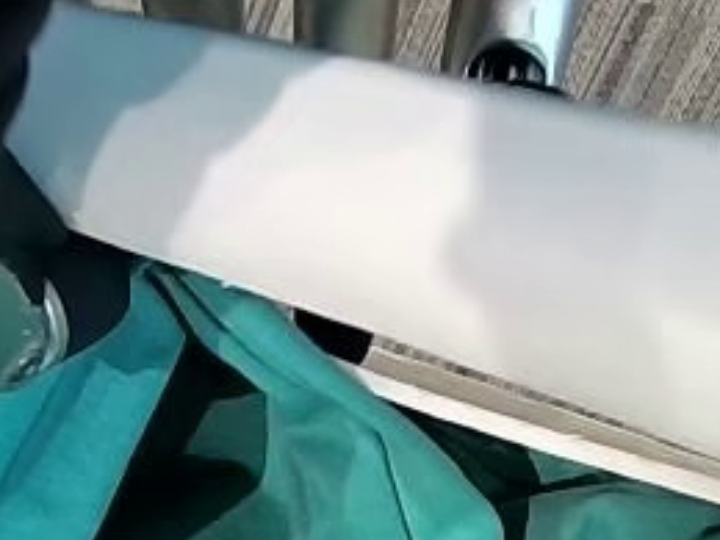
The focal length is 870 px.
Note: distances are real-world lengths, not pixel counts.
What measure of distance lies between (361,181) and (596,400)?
0.028 meters

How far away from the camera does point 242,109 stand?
0.081m

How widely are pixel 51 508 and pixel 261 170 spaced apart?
6.1 cm

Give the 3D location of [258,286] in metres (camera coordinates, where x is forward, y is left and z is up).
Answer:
(0.084, 0.010, -0.002)

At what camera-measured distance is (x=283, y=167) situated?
80 millimetres

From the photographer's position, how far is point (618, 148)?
7.1cm

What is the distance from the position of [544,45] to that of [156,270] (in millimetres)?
57

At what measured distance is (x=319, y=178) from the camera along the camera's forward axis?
0.079 metres

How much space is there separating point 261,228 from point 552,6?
0.177 feet

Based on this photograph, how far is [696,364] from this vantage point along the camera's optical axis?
7.2 centimetres

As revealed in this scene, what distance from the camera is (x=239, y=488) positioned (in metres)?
0.131

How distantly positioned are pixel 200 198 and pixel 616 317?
0.038 meters

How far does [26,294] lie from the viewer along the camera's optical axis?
0.260ft

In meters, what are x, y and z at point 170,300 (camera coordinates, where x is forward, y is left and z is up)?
(0.114, 0.025, -0.004)

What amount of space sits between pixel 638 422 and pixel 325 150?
0.037 metres

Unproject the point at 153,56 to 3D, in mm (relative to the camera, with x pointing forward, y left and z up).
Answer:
(83, 20, 20)

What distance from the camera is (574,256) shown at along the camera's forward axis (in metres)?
0.073

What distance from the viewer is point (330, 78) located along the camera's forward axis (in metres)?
0.082
